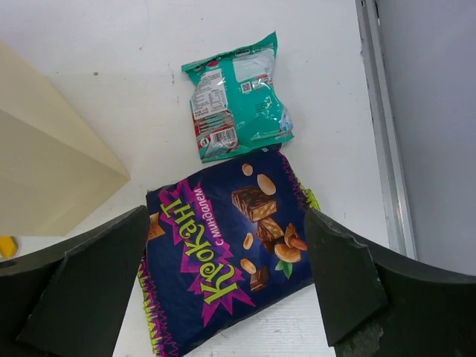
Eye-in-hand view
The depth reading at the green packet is 37.4 cm.
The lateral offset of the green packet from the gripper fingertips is 0.6 cm to the right.
